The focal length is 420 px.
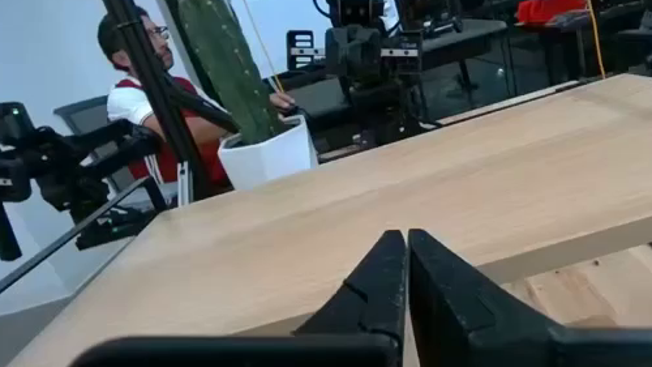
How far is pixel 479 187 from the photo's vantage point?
8.66 inches

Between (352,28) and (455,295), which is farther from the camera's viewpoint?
(352,28)

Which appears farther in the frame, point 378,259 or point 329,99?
point 329,99

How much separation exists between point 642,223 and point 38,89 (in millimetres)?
2550

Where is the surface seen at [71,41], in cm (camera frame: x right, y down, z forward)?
(-124.8, -70.1, 218.5)

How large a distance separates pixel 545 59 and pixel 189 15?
264.0cm

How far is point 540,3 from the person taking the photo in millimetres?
2538

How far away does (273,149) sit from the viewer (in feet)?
1.912

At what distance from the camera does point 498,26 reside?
101.7 centimetres

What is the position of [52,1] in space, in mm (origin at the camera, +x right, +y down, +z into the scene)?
(-1299, -868, 2125)

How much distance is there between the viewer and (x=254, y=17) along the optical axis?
3.288m

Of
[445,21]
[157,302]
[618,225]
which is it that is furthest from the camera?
[445,21]

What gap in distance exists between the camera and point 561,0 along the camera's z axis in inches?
95.52

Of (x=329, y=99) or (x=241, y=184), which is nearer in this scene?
(x=241, y=184)

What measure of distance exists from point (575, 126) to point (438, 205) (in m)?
0.117

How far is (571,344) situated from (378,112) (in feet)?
2.362

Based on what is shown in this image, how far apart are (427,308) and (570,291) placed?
31.2 cm

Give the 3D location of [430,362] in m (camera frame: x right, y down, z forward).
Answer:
(0.020, 0.034, 0.079)

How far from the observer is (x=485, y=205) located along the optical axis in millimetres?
200

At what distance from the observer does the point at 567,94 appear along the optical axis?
1.039ft

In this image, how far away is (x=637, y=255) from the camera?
338mm

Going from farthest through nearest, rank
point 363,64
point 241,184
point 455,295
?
1. point 241,184
2. point 363,64
3. point 455,295

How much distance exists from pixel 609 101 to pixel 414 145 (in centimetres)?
14.0
